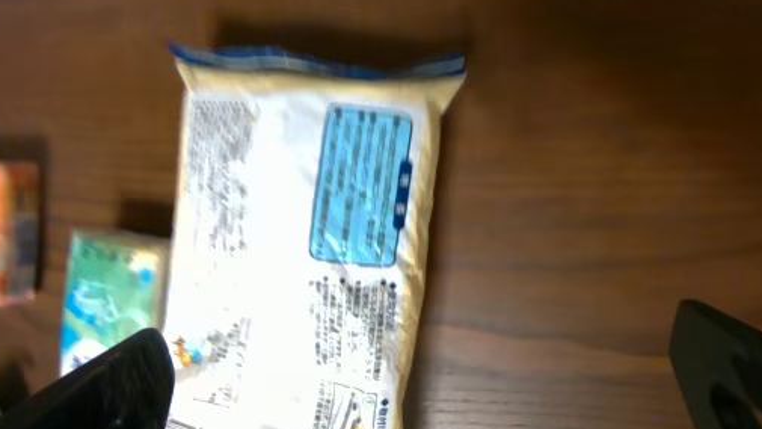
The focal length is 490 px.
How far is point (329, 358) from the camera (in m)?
0.195
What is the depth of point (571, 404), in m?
0.212
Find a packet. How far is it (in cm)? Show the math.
Pixel: (308, 147)
Edges: (173, 248), (424, 256)
Apparent size = √((424 - 173)² + (256 - 248)²) = 251 px
Physical size ≈ 10.9 cm
Depth = focal length × physical size / apparent size = 490 × 10.9 / 251 = 21.3 cm
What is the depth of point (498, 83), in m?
0.220
